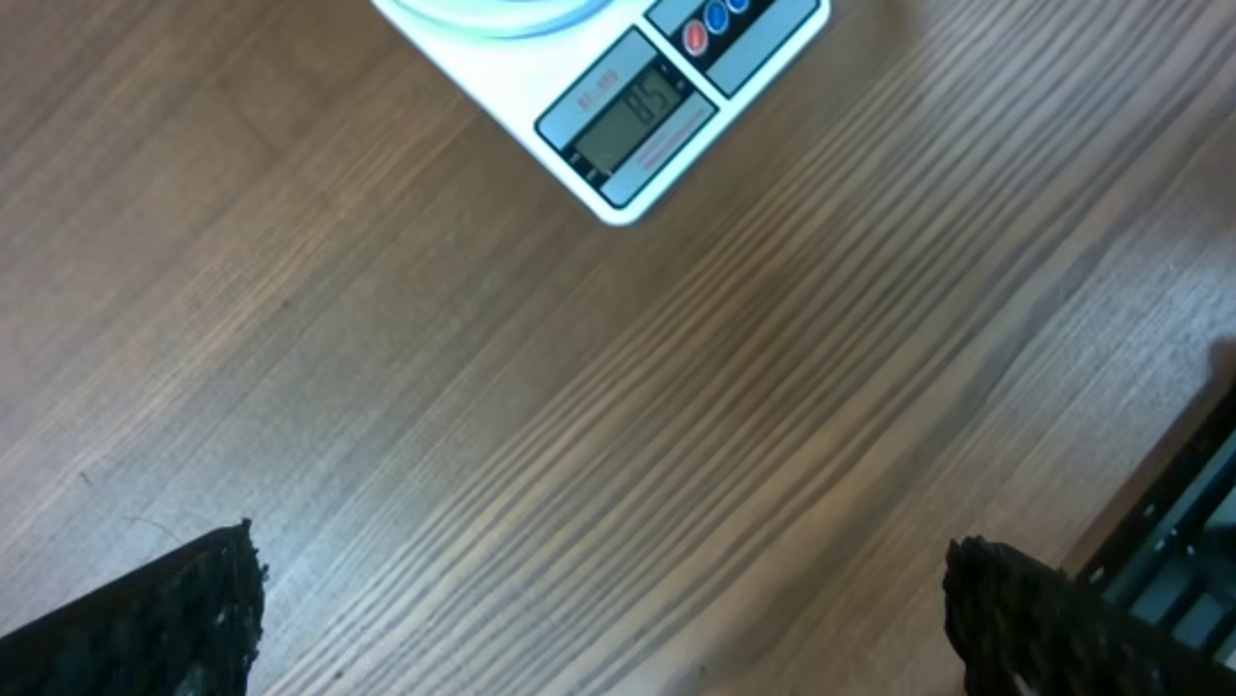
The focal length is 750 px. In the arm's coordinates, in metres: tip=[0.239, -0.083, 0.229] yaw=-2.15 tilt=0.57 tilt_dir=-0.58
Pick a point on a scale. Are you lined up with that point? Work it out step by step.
Scale: at (667, 92)
Spot straight below the gripper: (619, 448)
Error right in the image ≈ 0.020 m
Error up in the image ≈ 0.159 m
Image right, in the arm's axes = (cos(yaw), sin(yaw)) = (cos(-2.15), sin(-2.15)) = (-0.547, -0.837)
Image up, in the arm's axes = (-sin(yaw), cos(yaw)) = (0.837, -0.547)
Move = error right × image right + error up × image up = 0.020 × (-0.547, -0.837) + 0.159 × (0.837, -0.547) = (0.122, -0.104) m
New position = tip + move = (0.239, -0.083) + (0.122, -0.104) = (0.361, -0.187) m
Length of the move = √(0.122² + (-0.104)²) = 0.160 m
Lined up (within 0.02 m)? 0.160 ≥ 0.02, so no
